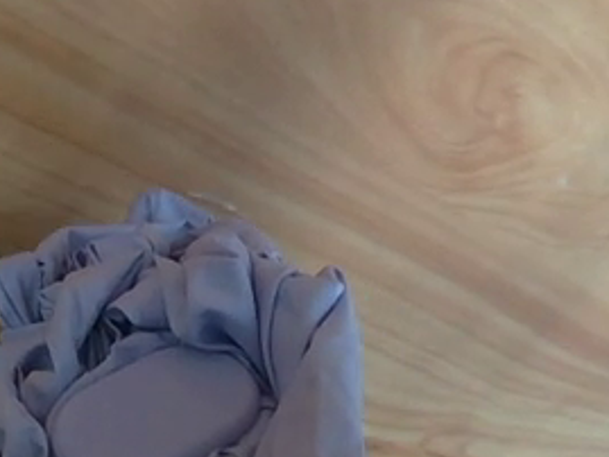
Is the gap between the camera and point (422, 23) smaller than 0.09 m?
no
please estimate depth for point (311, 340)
10.1 cm
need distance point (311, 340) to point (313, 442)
1.4 cm
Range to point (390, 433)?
31.0 cm
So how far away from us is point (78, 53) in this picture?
15.5 cm
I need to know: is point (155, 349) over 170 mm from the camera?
no
